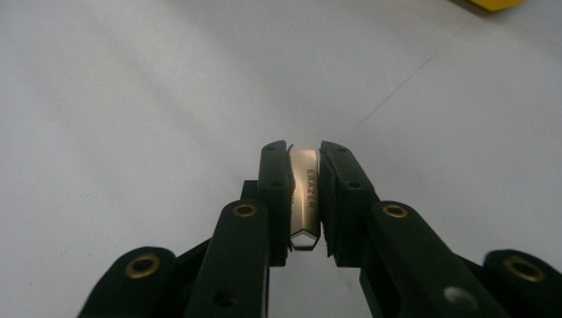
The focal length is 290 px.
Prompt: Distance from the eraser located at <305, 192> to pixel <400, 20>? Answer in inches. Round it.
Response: 6 inches or so.

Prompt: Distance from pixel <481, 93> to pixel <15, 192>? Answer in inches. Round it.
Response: 10 inches or so.

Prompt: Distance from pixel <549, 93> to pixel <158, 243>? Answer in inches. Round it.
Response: 9 inches or so.

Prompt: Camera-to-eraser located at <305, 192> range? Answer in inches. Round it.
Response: The depth is 4 inches.

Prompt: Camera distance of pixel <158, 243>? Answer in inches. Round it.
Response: The camera is 5 inches from pixel <158, 243>.

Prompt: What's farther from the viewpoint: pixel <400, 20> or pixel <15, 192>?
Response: Pixel <400, 20> sits farther back.

